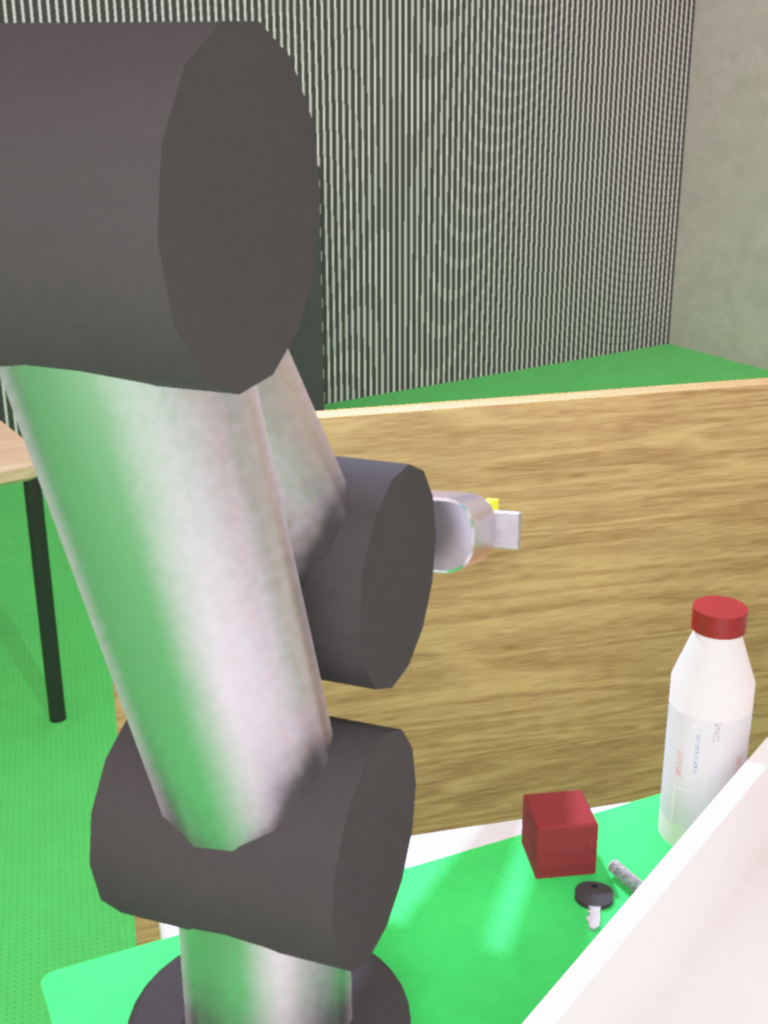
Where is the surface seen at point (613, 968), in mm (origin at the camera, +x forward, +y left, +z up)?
(546, -99, -198)

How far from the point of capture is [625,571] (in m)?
1.142

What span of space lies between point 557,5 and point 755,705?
3.231 meters

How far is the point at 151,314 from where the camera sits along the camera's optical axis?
0.305 metres

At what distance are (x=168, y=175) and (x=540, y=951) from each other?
48.9cm

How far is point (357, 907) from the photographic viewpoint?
0.496 metres

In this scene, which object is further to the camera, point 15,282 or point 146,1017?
point 146,1017

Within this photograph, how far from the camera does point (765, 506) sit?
3.791 feet

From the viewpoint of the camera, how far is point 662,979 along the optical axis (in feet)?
1.991

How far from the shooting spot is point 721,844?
2.100ft

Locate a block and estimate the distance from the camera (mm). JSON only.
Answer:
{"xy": [559, 834], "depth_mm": 698}

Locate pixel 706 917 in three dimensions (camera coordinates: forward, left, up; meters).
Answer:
(0.646, -0.165, -0.208)

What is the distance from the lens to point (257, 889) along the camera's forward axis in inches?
18.83

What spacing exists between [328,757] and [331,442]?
1.842 feet

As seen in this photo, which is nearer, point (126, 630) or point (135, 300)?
point (135, 300)

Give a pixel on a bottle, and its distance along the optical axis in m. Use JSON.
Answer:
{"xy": [706, 714], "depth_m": 0.697}

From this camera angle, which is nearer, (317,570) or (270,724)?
(270,724)

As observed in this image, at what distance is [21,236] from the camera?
306mm

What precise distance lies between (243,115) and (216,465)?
104 mm
